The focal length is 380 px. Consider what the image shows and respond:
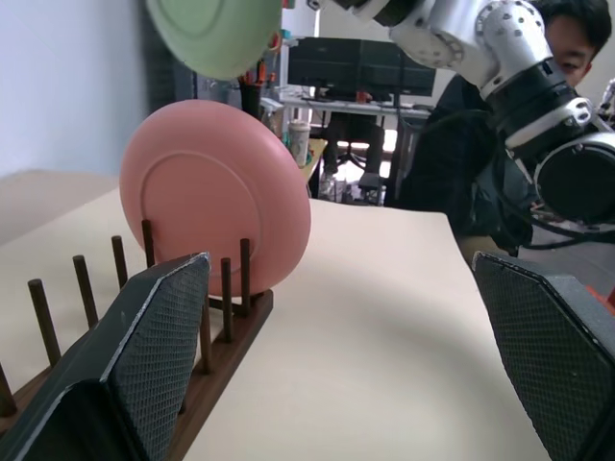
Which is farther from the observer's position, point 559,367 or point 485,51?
point 485,51

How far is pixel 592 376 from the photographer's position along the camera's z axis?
2.39 inches

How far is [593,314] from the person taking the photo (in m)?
0.066

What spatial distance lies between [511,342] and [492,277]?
17mm

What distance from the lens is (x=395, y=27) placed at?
0.317 m

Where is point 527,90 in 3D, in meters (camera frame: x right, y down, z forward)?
(0.170, -0.113, 0.298)

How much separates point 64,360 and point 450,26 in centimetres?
33.6

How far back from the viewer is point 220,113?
30.6cm

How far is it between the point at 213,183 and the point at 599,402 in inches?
11.98

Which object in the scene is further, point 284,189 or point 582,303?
point 284,189

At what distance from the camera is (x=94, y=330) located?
0.064 meters

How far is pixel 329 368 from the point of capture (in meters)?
0.327

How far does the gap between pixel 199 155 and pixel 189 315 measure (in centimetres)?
25.3

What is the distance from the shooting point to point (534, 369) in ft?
0.246

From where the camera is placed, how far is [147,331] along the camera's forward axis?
0.066m

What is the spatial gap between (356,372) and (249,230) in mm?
155

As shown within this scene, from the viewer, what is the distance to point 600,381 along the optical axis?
60 mm

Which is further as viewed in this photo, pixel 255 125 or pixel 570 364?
pixel 255 125

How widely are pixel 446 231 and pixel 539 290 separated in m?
0.592

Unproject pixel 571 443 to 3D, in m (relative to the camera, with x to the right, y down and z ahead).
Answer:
(0.044, 0.036, 0.065)

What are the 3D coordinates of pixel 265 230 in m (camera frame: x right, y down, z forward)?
(-0.041, -0.002, 0.335)
